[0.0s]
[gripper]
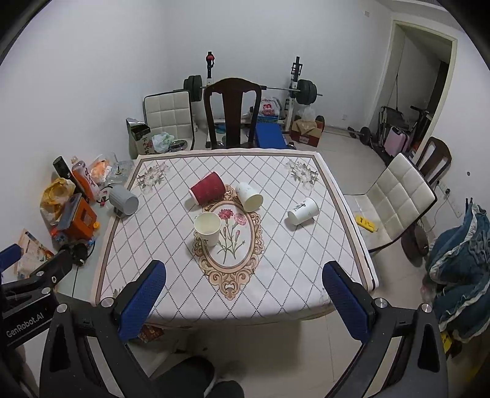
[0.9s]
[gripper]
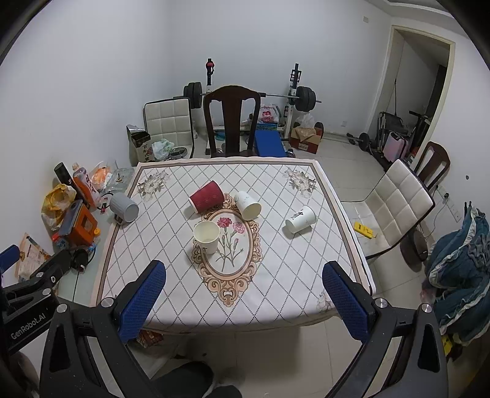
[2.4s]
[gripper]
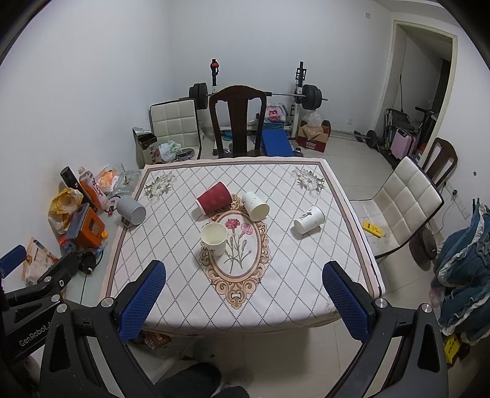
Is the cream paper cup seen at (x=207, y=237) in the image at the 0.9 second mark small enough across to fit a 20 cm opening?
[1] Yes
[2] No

1

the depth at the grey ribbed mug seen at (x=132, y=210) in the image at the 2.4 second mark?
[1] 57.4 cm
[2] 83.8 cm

1

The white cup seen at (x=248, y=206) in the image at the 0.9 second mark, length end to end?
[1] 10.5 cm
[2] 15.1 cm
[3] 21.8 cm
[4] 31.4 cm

1

